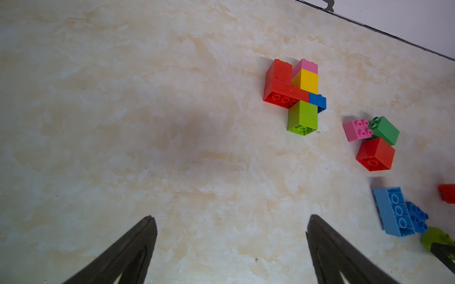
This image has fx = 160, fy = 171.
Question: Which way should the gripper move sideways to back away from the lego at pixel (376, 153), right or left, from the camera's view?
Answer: Left.

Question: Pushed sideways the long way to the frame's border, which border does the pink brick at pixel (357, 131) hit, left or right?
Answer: Left.

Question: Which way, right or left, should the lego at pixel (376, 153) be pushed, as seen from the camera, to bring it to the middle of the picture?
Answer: Left.

